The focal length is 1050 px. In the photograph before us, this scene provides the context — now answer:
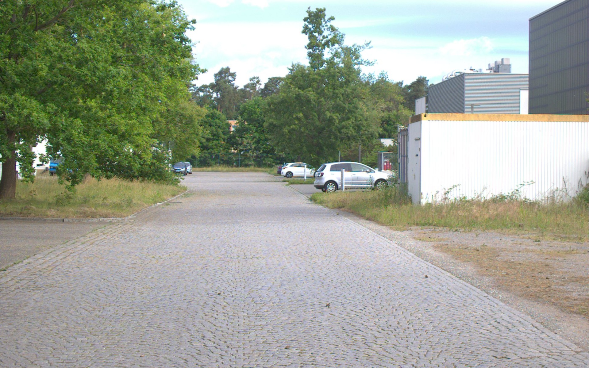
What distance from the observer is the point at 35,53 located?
27.9m

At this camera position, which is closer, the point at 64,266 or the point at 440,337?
the point at 440,337

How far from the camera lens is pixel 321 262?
16120 mm

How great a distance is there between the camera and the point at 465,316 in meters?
10.4

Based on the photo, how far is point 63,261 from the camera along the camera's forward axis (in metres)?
16.4

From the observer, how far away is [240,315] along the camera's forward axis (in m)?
10.4

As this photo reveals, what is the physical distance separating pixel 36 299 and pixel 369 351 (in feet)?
15.6

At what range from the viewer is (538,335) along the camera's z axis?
30.6 feet

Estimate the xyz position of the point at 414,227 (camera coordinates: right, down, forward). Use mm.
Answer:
(2849, 1088, 24476)

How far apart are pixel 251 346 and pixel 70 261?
818 centimetres

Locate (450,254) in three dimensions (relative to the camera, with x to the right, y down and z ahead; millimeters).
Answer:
(2683, 1246, 17833)

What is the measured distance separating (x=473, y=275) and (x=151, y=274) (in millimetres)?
4388

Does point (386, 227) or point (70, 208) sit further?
point (70, 208)

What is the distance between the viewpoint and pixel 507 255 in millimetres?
17514

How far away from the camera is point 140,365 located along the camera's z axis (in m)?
7.98

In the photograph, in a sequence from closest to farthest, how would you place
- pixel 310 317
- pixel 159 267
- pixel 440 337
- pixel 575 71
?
pixel 440 337, pixel 310 317, pixel 159 267, pixel 575 71

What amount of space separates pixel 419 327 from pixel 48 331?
3.42 metres

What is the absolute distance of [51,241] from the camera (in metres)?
19.8

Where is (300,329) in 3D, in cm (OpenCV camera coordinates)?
(7, 136, 964)

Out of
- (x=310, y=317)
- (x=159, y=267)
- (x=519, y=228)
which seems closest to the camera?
(x=310, y=317)

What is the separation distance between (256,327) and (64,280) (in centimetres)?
470

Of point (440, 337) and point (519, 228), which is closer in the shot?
point (440, 337)

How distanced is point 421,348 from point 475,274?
231 inches
